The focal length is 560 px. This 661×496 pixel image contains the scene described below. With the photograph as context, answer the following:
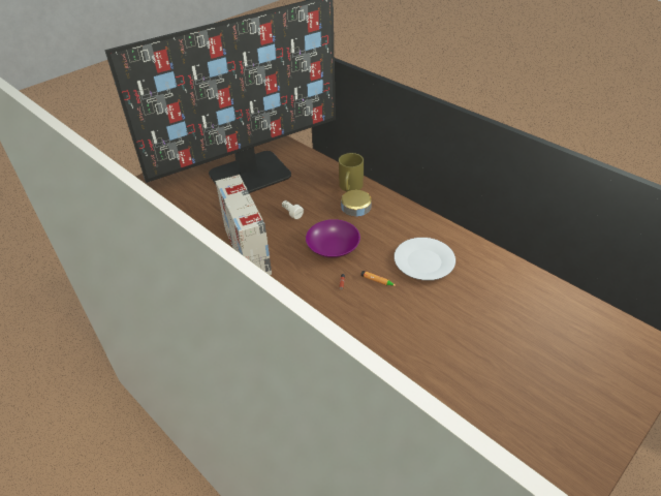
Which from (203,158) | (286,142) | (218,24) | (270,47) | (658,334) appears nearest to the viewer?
(658,334)

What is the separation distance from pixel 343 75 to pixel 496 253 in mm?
900

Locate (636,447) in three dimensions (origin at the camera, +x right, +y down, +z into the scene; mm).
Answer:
(572, 374, 1069)

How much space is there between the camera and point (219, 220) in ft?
5.175

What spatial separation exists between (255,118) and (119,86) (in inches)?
15.47

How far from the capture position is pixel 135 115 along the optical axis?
1.423m

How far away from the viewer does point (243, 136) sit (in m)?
1.630

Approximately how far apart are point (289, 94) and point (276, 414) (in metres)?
0.992

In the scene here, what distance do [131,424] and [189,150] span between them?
106.1 cm

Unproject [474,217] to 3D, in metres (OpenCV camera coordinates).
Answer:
(0.481, -0.102, 1.896)

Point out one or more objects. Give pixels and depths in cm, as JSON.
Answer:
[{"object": "box", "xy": [244, 222], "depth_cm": 130.8}, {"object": "monitor", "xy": [228, 91], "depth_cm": 152.0}, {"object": "can", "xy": [355, 203], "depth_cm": 156.3}, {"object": "plate", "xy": [425, 258], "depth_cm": 144.1}]

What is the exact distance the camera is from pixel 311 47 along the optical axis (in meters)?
1.571

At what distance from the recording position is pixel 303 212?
1572mm

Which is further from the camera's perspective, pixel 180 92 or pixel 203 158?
pixel 203 158

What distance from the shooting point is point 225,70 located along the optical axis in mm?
1479

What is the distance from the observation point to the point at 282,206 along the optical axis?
1592 mm

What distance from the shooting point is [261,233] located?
1.318 m
